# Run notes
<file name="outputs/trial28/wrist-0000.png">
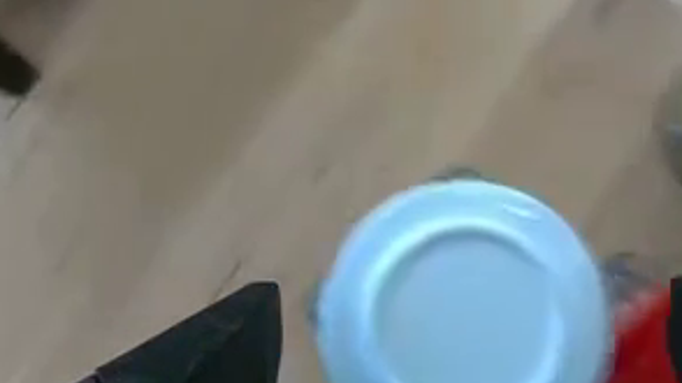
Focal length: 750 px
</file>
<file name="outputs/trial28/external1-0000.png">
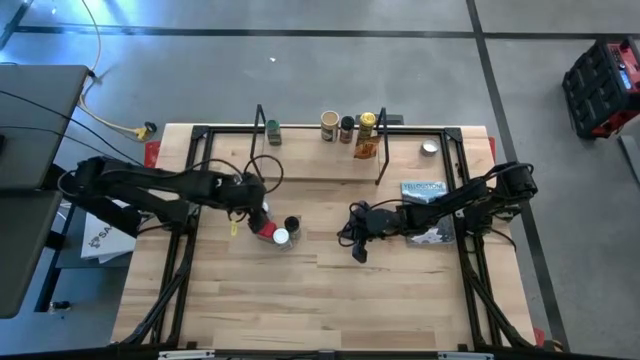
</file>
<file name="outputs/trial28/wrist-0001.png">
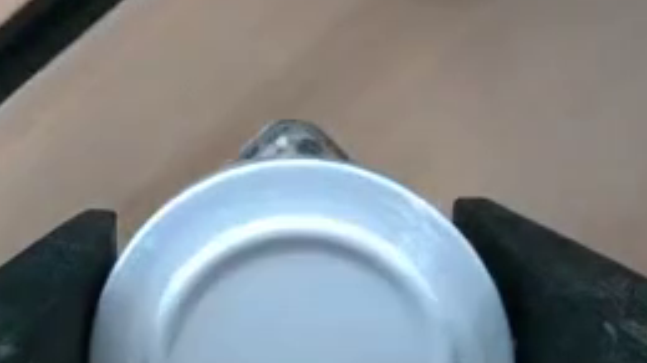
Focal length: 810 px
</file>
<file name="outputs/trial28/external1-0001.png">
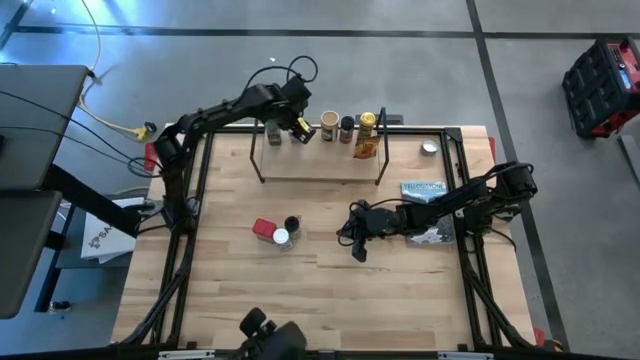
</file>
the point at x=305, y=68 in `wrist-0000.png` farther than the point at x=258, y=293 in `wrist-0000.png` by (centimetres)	13.7
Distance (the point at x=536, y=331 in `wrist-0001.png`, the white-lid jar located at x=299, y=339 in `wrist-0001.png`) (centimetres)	2.5
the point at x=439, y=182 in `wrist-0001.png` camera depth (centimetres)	22.0
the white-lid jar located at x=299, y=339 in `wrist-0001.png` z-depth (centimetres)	9.2
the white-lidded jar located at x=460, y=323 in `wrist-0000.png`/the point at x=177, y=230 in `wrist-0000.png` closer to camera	white-lidded jar located at x=460, y=323 in `wrist-0000.png`
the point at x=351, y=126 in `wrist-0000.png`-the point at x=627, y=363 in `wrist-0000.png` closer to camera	point at x=627, y=363 in `wrist-0000.png`
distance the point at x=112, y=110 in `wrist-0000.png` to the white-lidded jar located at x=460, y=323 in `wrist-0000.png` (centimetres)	15.9
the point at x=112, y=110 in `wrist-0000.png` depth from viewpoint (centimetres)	24.0
